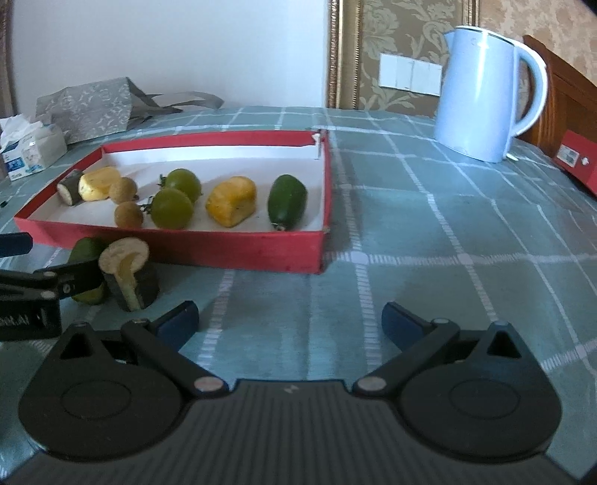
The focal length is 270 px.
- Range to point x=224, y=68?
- 26.2 inches.
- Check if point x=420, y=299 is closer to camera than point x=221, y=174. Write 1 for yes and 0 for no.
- 1
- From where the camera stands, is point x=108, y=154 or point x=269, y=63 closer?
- Point x=108, y=154.
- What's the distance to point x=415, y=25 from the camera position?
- 19.5 inches.
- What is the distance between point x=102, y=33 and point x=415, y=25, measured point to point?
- 36.2 inches.
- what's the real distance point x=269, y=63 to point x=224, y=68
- 5.0 inches.
